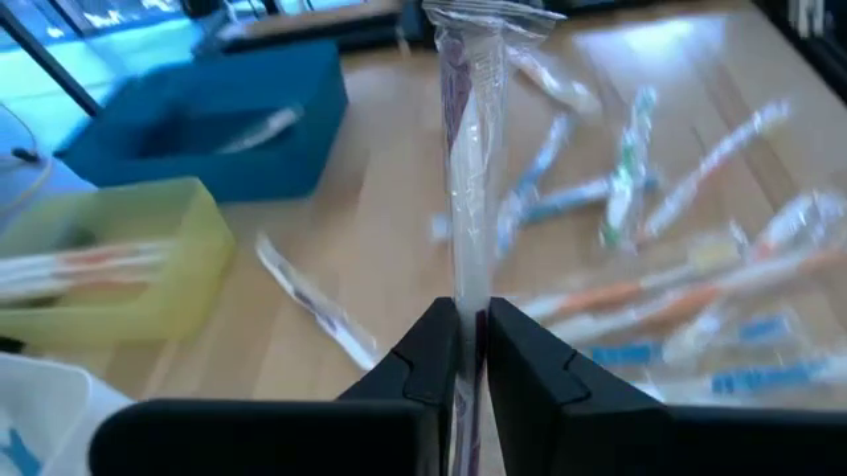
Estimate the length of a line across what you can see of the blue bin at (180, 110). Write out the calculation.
Physical span ≈ 28.3 cm
Edges: (64, 158), (343, 113)
Apparent span = √((343 - 64)² + (158 - 113)²) = 283 px
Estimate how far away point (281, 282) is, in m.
0.36
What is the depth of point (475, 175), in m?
0.09
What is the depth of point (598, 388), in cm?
6.2
